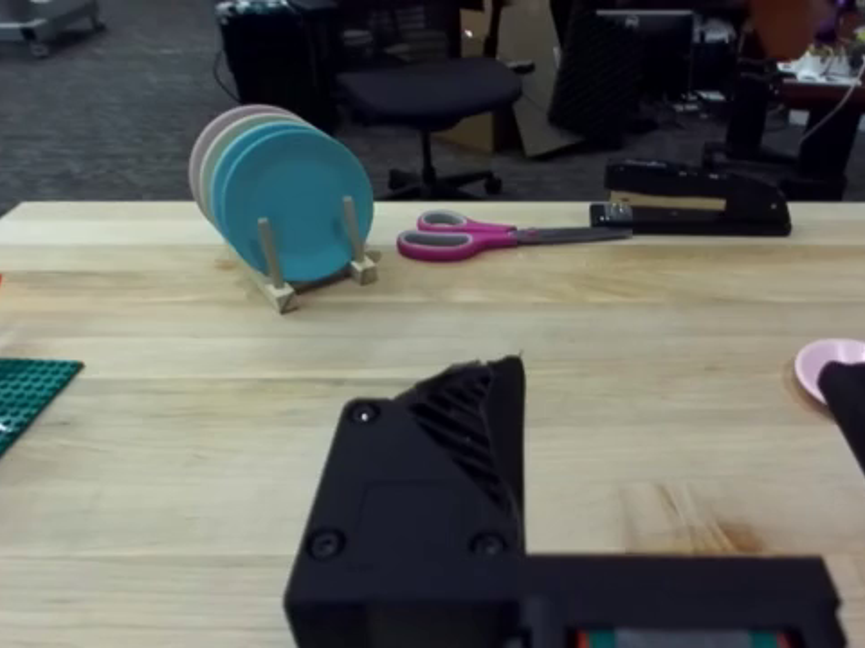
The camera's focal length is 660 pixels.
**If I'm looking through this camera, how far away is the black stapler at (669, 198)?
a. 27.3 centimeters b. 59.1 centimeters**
b

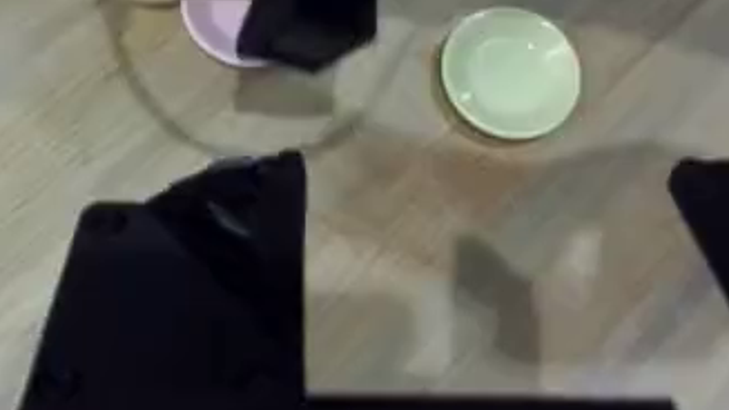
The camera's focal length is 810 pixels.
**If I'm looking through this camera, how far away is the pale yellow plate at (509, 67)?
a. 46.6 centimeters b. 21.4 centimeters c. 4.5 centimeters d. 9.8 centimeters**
a

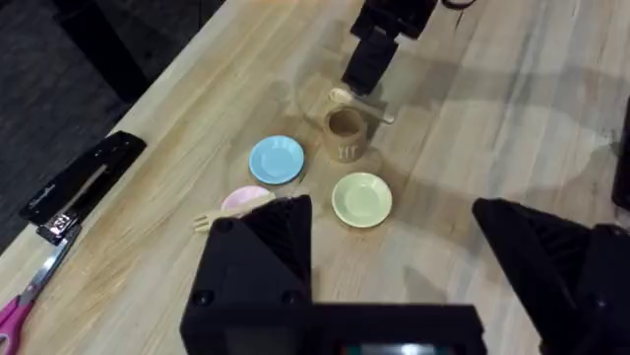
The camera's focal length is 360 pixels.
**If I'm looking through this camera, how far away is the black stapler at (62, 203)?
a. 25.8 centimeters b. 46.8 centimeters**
b

